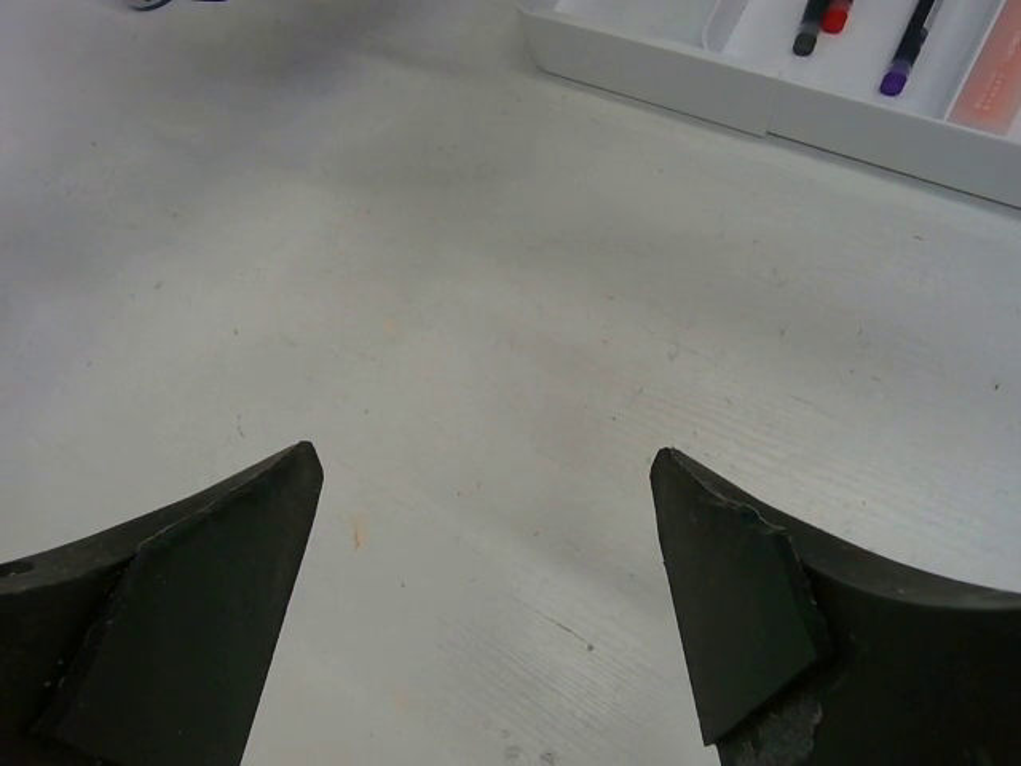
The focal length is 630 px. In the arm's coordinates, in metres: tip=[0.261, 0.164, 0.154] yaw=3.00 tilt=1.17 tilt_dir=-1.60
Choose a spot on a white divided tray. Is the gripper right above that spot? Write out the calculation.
White divided tray: at (710, 59)
Going straight down, the gripper lands at: (579, 508)
Offset right in the image ~ 0.068 m
Offset up in the image ~ 0.180 m
Image right, in the arm's axes = (cos(yaw), sin(yaw)) = (cos(3.00), sin(3.00)) = (-0.990, 0.141)
Image up, in the arm's axes = (-sin(yaw), cos(yaw)) = (-0.141, -0.990)
Move = offset right * image right + offset up * image up = 0.068 * (-0.990, 0.141) + 0.180 * (-0.141, -0.990) = (-0.093, -0.169) m
Goal = tip + move = (0.261, 0.164) + (-0.093, -0.169) = (0.168, -0.005) m
Distance to move = sqrt((-0.093)**2 + (-0.169)**2) = 0.193 m
Lined up (within 0.02 m)? 0.193 >= 0.02, so no
